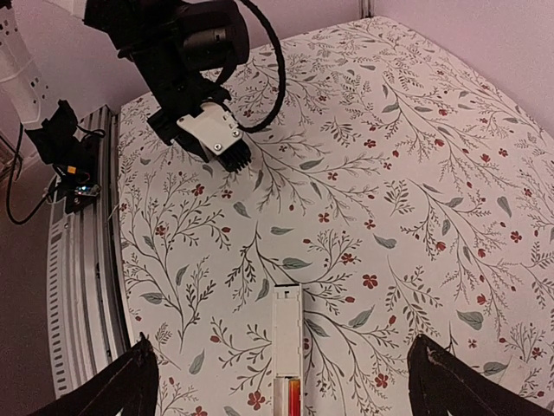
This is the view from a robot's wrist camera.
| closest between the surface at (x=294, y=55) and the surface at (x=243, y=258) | surface at (x=243, y=258) |
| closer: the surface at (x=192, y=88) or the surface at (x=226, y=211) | surface at (x=192, y=88) |
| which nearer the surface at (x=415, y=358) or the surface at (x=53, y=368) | surface at (x=415, y=358) |
